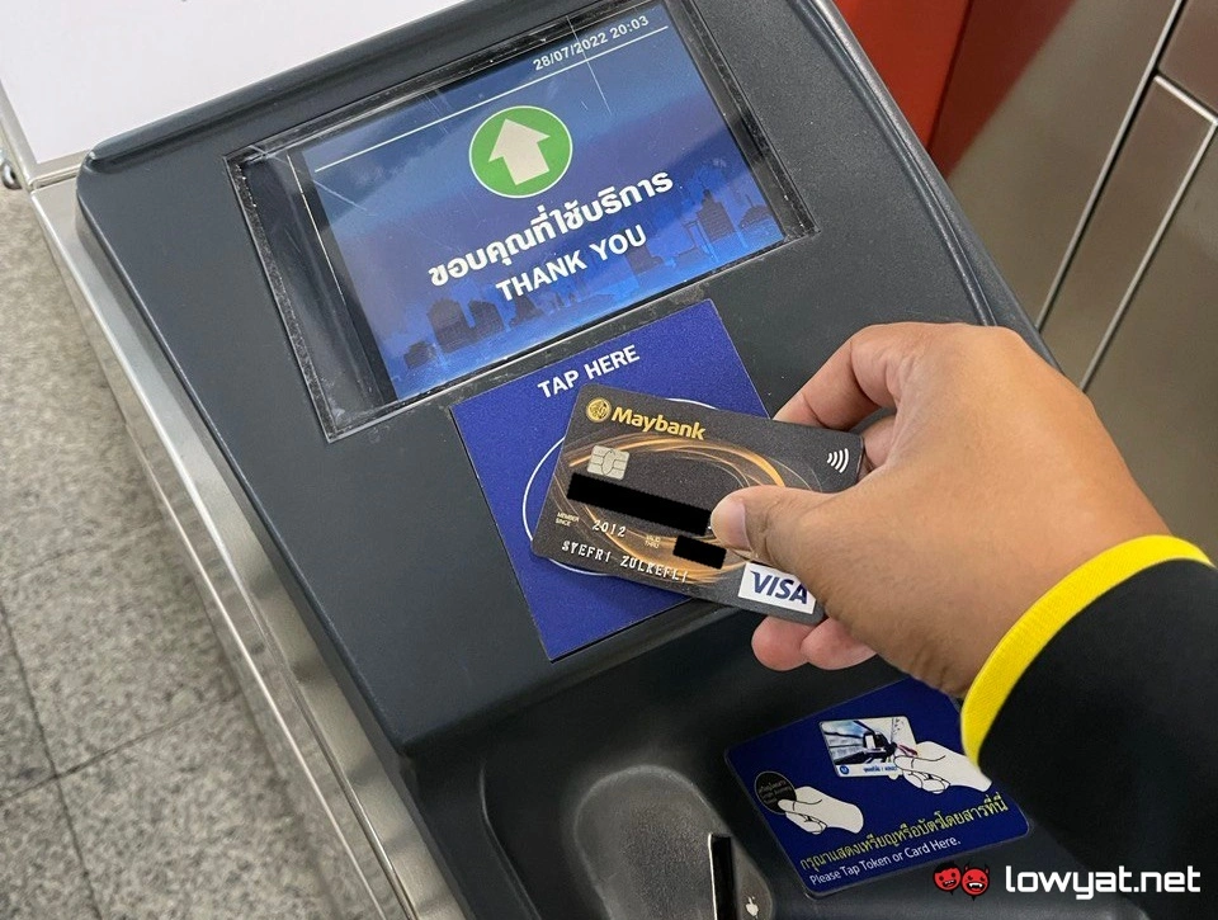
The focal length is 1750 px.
- how long is the black credit card located at 675,494 actually, not in the image
I need it in cm. Roughly is fine. Write numbers in words.
- Nine centimetres.
